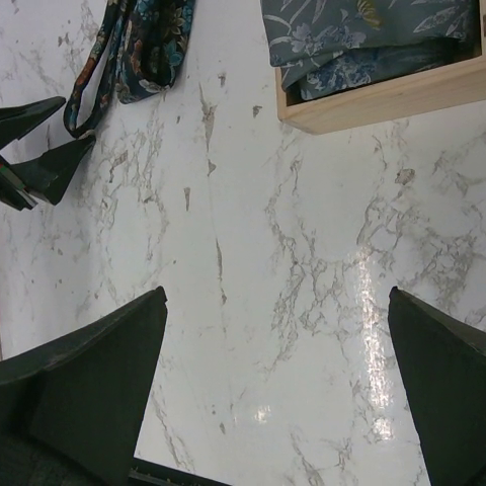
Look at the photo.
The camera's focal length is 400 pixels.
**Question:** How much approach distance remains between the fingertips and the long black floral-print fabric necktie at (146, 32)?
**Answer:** About 26.1 cm.

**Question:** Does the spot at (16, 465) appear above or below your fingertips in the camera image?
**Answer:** Below.

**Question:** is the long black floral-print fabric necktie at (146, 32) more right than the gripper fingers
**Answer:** No.

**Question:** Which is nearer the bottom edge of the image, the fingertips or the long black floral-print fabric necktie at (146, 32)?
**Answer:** The fingertips.

